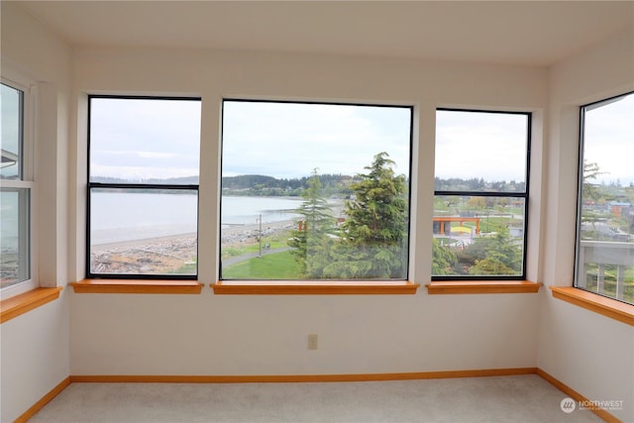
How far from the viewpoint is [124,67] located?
2764mm

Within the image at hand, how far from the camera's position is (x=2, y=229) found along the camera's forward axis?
2320 millimetres

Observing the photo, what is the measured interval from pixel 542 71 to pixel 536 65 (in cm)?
8

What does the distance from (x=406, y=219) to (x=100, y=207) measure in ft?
8.04

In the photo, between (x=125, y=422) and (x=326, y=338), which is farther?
(x=326, y=338)

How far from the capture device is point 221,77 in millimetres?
2824

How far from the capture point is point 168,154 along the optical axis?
9.74ft

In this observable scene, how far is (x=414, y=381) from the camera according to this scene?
9.70 feet

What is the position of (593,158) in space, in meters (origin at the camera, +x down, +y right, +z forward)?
(-0.40, 2.09, 2.82)

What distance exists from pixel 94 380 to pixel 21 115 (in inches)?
77.4

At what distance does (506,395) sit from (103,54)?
3882 mm

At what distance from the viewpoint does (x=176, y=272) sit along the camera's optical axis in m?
3.00

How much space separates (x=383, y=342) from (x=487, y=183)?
1.58m

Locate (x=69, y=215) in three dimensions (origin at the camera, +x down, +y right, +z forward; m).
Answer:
(0.03, -1.83, 2.78)

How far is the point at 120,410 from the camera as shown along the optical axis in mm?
2480

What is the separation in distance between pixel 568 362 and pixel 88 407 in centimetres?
343

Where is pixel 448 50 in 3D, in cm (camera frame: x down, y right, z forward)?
(-117, 95, 272)

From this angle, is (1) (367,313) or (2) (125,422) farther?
(1) (367,313)

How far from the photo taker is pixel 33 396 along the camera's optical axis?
94.5 inches

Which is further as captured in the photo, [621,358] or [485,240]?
[485,240]

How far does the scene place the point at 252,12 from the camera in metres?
2.23
